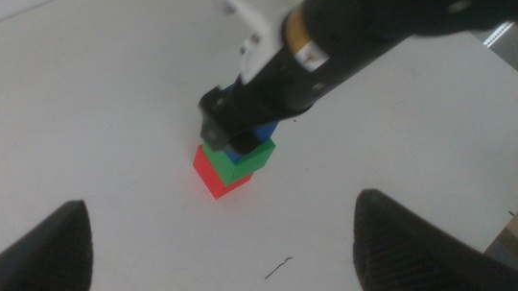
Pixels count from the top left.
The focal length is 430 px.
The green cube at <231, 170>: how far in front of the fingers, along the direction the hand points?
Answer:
~11.2 inches
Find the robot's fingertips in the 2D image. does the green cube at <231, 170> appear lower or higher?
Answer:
higher
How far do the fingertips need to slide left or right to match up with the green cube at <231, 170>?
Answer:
right 0.7 inches
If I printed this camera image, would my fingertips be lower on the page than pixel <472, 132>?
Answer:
yes
